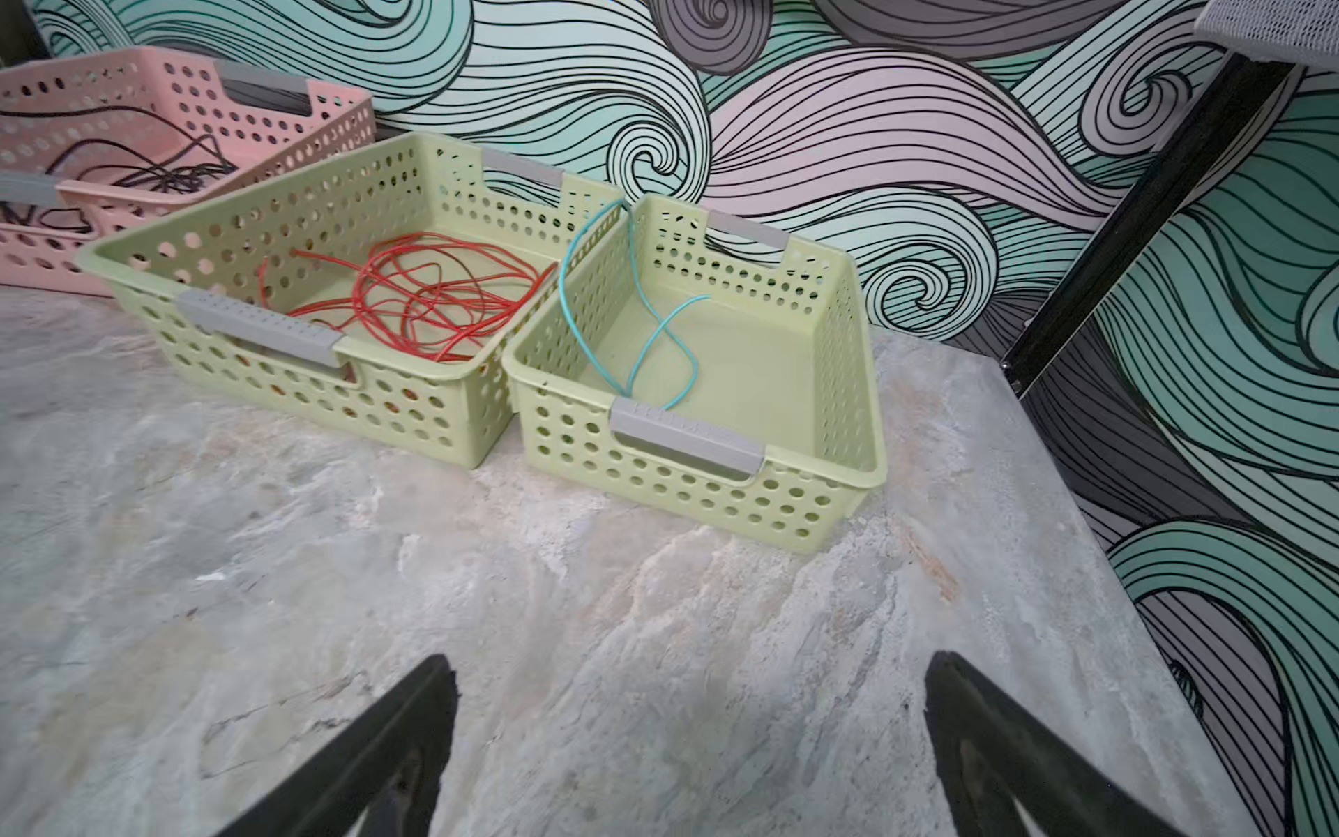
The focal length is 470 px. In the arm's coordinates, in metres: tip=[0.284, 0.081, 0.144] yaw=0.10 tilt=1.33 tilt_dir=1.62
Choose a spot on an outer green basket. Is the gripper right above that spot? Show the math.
Outer green basket: pixel (783, 396)
Where the gripper would land: (606, 833)
Error right in the picture ≈ 0.118 m
Error up in the picture ≈ 0.276 m
Picture right, in the arm's axes = (cos(yaw), sin(yaw)) = (cos(0.10), sin(0.10)) = (0.995, 0.100)
Picture up, in the arm's axes = (-sin(yaw), cos(yaw)) = (-0.100, 0.995)
Move = error right × picture right + error up × picture up = 0.118 × (0.995, 0.100) + 0.276 × (-0.100, 0.995) = (0.090, 0.286) m
Target = tip + move = (0.284, 0.081) + (0.090, 0.286) = (0.374, 0.367) m
Distance to move = √(0.090² + 0.286²) = 0.300 m
Lined up (within 0.02 m)? 0.300 ≥ 0.02, so no
